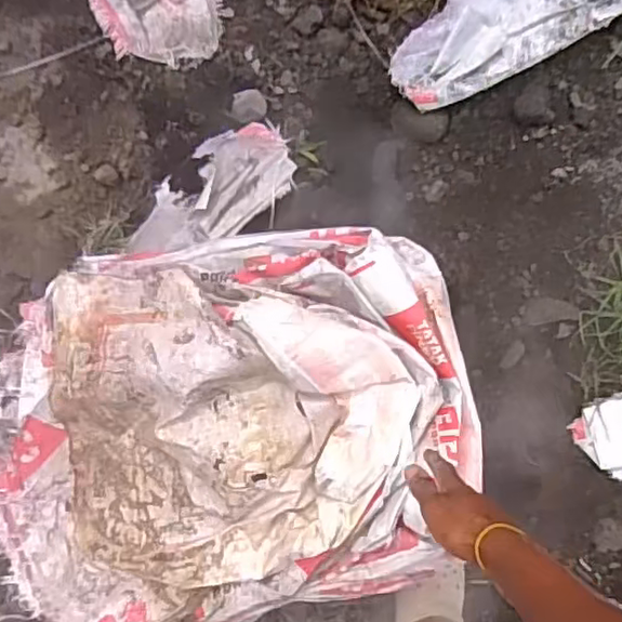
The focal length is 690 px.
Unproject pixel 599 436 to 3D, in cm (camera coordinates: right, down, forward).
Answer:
(47.1, 20.4, 107.6)

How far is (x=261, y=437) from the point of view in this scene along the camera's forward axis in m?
0.845

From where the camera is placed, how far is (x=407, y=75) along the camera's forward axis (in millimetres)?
1067

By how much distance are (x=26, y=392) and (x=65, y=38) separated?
55.3 cm

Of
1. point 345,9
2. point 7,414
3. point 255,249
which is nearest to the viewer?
point 255,249

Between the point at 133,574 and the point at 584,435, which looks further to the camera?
the point at 584,435

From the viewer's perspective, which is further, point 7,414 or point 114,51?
point 114,51

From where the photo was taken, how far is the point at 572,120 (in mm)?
1096

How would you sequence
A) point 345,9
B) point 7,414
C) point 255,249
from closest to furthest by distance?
point 255,249 < point 7,414 < point 345,9

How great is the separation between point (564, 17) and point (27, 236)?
35.82 inches

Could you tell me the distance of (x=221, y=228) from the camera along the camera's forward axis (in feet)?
3.592

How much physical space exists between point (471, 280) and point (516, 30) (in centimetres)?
39.4

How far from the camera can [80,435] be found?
3.197 feet

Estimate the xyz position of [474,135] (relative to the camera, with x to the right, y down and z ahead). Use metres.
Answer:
(0.259, -0.276, 1.094)

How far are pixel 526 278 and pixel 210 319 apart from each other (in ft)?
1.779

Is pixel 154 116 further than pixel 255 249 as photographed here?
Yes

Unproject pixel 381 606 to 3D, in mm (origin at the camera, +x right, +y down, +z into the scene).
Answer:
(113, 476, 1068)

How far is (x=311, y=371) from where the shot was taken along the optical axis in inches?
31.76

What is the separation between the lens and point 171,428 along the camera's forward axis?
2.857ft

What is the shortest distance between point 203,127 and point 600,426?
0.795 m

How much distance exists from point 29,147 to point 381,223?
558mm

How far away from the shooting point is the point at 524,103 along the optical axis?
3.583ft

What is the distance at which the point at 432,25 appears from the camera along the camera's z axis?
1080mm
